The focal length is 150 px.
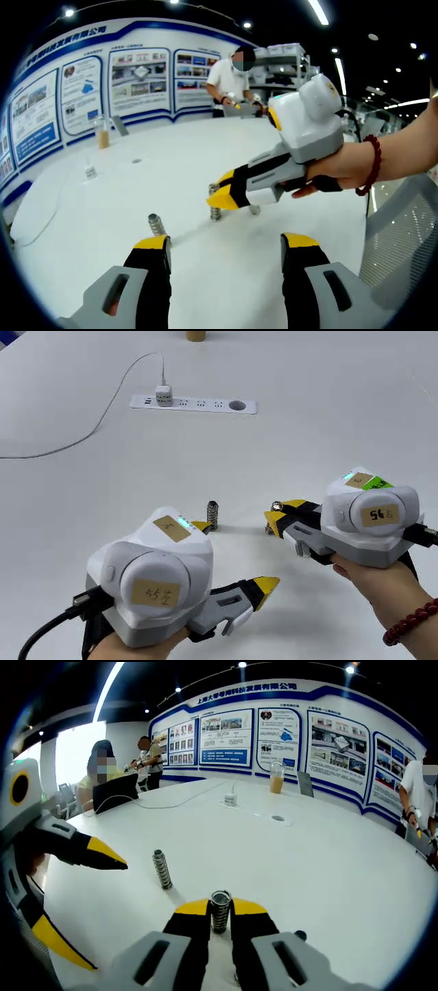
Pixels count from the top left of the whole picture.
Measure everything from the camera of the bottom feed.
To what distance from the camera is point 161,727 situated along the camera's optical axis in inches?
118.78

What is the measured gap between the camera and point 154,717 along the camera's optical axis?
3.023m

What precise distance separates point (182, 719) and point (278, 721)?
2208mm

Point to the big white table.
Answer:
[328,868]

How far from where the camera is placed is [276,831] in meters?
0.334

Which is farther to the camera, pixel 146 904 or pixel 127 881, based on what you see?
pixel 127 881

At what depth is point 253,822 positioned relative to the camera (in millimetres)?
374

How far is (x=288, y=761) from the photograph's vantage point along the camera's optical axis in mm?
1733

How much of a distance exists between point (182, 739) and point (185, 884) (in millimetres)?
3468

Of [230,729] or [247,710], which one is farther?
[230,729]

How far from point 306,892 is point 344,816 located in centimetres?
61.8

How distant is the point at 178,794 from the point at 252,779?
1.872 metres

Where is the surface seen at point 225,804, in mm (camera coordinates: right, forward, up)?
(14, 483, 92)

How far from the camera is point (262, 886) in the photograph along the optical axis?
184 millimetres

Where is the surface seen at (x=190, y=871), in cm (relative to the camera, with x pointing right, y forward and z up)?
(-4.6, 20.8, -6.0)

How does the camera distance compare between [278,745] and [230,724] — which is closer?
[278,745]

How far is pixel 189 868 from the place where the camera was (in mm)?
212

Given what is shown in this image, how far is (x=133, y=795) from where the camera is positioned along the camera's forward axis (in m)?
0.577

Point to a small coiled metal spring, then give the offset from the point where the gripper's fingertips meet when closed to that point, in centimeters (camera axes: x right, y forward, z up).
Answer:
(220, 916), offset (-0.5, -1.7, -1.1)
